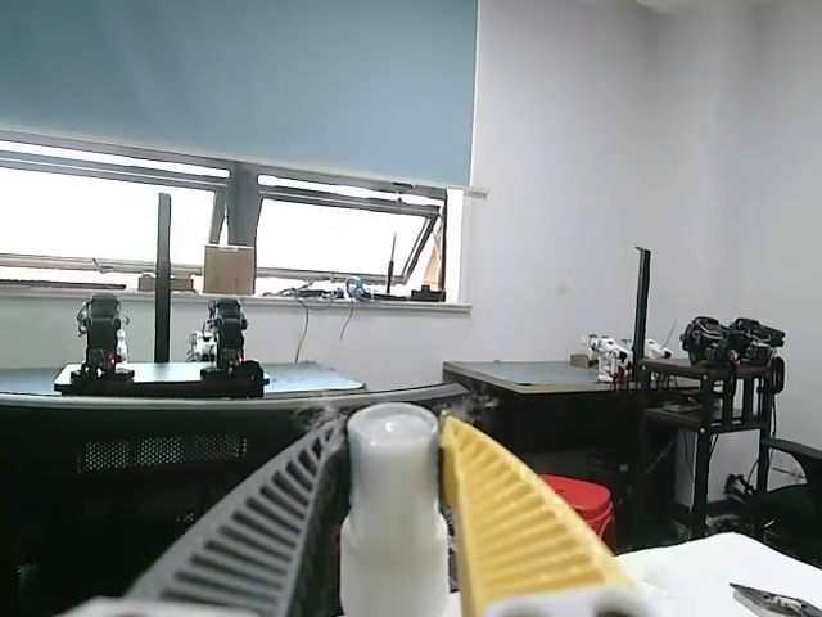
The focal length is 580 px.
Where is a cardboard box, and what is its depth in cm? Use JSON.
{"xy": [229, 270], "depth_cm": 208.2}
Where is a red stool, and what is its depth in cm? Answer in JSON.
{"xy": [588, 498], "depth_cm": 201.9}
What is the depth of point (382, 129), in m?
2.321
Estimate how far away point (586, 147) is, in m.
2.841
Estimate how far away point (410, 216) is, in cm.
255.1
